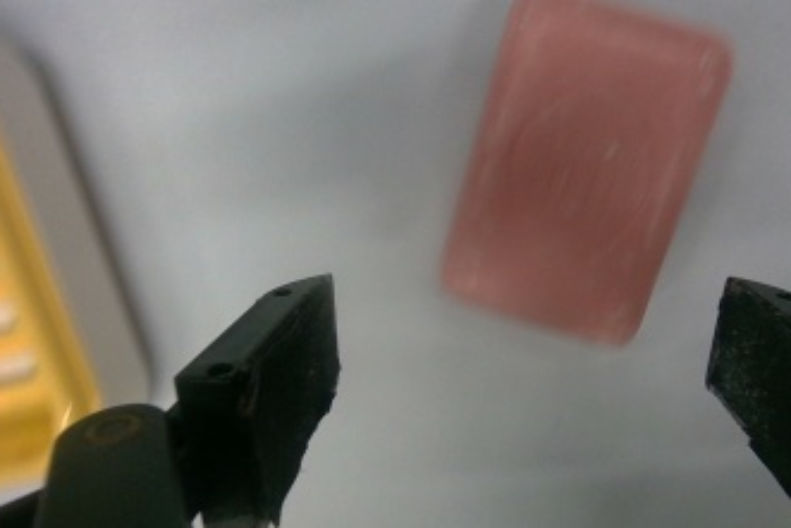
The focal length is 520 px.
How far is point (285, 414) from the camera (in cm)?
7.7
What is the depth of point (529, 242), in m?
0.12
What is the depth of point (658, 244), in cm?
12.1
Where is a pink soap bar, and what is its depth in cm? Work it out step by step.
Position in the image: (586, 170)
Endpoints: (478, 136), (687, 196)
Apparent size = sqrt((687 - 478)^2 + (196 - 136)^2) = 217 px
Real size: about 5.0 cm
Depth = focal length * real size / apparent size = 520 * 5.0 / 217 = 12.0 cm
